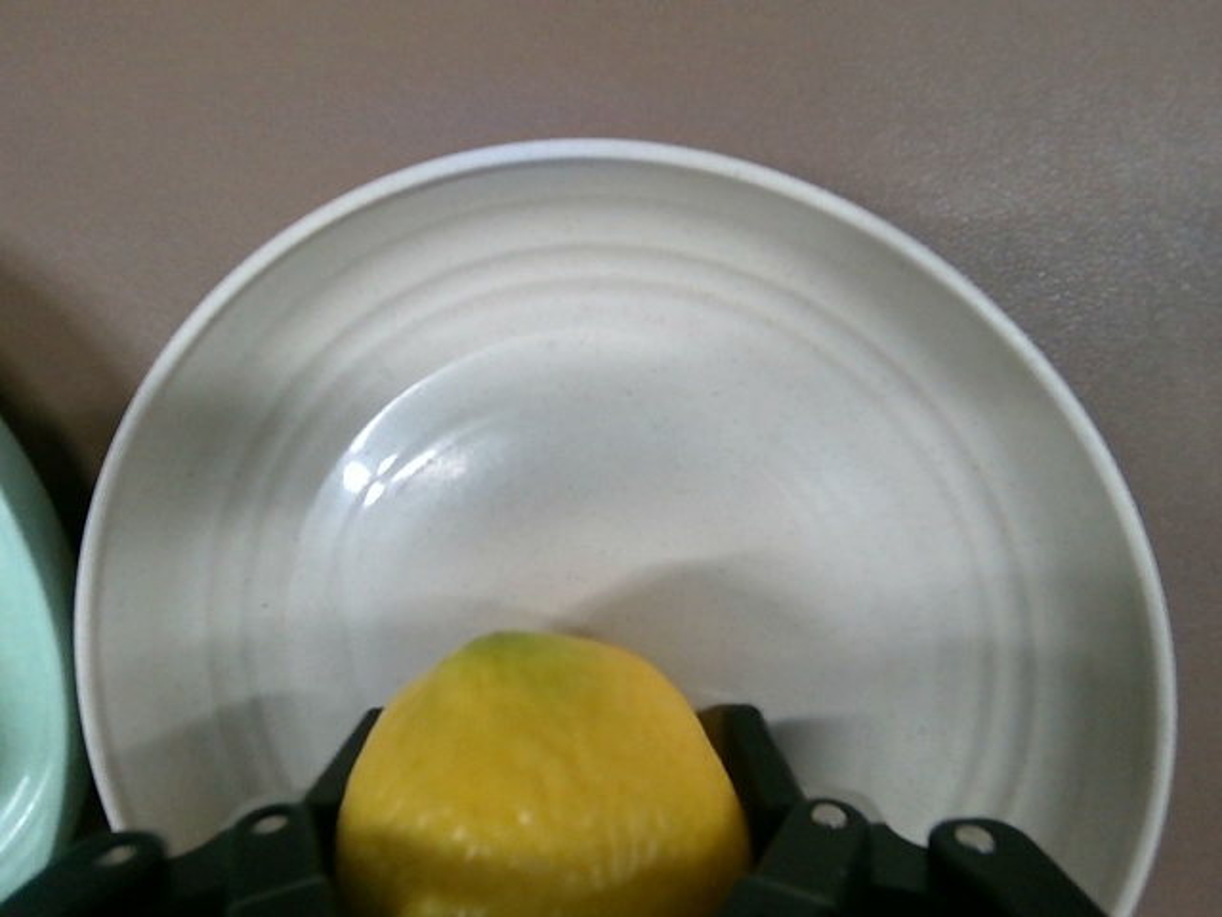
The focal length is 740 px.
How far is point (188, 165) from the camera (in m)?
0.15
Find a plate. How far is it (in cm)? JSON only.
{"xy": [631, 459], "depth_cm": 14.2}
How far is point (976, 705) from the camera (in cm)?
13.7
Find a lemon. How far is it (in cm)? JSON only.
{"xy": [543, 782], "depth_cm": 9.8}
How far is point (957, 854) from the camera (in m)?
0.10
